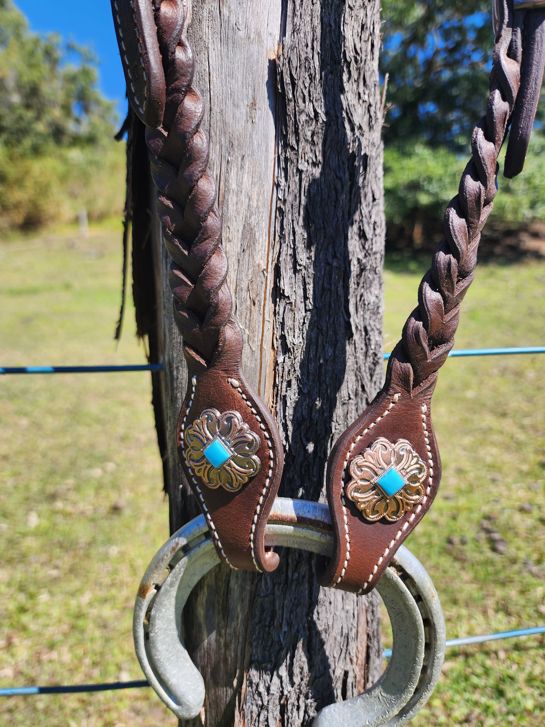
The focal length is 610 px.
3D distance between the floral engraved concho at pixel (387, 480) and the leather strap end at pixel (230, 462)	6.3 centimetres
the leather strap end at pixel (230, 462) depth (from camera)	24.3 centimetres
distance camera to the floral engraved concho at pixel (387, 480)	24.4 centimetres
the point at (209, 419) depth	24.4 centimetres
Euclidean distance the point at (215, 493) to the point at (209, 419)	3.1 centimetres
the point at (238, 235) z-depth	26.2 centimetres
